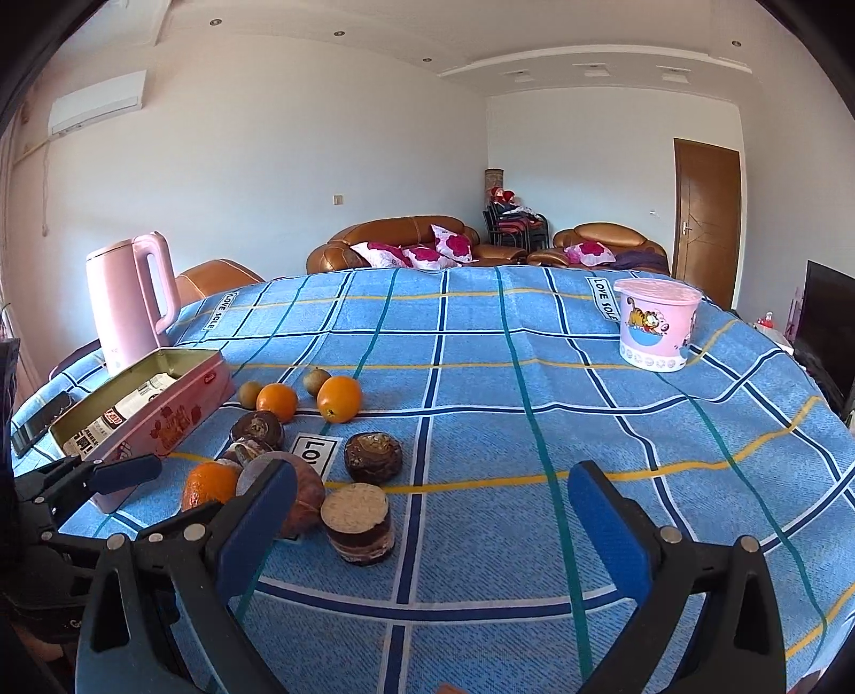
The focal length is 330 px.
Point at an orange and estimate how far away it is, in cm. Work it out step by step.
Position in the image: (340, 396)
Edge pixels: (339, 376), (339, 423)
Size in pixels = 423 − 376 = 47 px
Real size ≈ 3.6 cm
Depth = focal length × real size / size in pixels = 330 × 3.6 / 47 = 25.3 cm
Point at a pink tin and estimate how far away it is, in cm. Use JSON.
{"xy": [203, 386], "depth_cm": 25.7}
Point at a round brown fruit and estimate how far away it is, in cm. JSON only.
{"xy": [313, 379], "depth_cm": 27.7}
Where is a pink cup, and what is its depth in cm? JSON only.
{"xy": [657, 309], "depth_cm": 26.1}
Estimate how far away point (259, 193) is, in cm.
201.2
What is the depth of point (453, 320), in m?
0.412
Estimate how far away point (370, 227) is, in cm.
267.8
